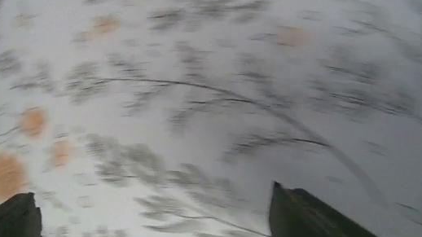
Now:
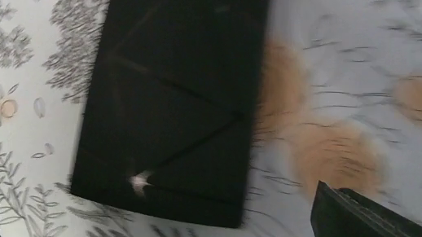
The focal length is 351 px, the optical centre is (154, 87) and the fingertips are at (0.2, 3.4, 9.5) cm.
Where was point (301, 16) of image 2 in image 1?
out of view
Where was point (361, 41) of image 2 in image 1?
[2, 101]
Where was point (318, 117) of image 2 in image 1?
out of view
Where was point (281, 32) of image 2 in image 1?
out of view
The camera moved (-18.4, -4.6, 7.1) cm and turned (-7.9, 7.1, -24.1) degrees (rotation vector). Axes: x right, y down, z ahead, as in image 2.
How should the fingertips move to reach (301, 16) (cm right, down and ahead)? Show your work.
Same point in image 1: out of view, so can't triangulate
Depth ≈ 13.2 cm
Right of the camera = (x − centre x) × depth ÷ focal length = (301 − 154) × 13.2 ÷ 351 = 5.5 cm
Down from the camera = (y − centre y) × depth ÷ focal length = (16 − 87) × 13.2 ÷ 351 = -2.7 cm
Offset = (right, down, depth) − fingertips = (5.5, -2.7, 13.2) − (0.2, 3.4, 9.5) = (5.3, -6.1, 3.7) cm
Would closing now pinch that exact spot? no
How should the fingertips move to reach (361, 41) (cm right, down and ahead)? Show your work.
Same point in image 1: (2, 101)
Lens distortion: small
Corrected for the turn = (2, 101) rotated by (7.9, -7.1, 24.1) degrees = (-36, -25)
Shift in x = -36 − 361 = -397 px
Pixels from centre = -36 − 154 = -190 px
Depth = (focal length × move right − pixels from centre × move ahead) ÷ shift = (351 × (-18.4) − (-190) × 7.1) ÷ (-397) = (-6458.4 − (-1349)) ÷ (-397) = -5109.4 ÷ (-397) = 12.9 cm
Right of the camera = (x − centre x) × depth ÷ focal length = (361 − 154) × 12.9 ÷ 351 = 7.6 cm
Down from the camera = (y − centre y) × depth ÷ focal length = (41 − 87) × 12.9 ÷ 351 = -1.7 cm
Offset = (right, down, depth) − fingertips = (7.6, -1.7, 12.9) − (0.2, 3.4, 9.5) = (7.4, -5.1, 3.4) cm
Would closing now pinch that exact spot? no
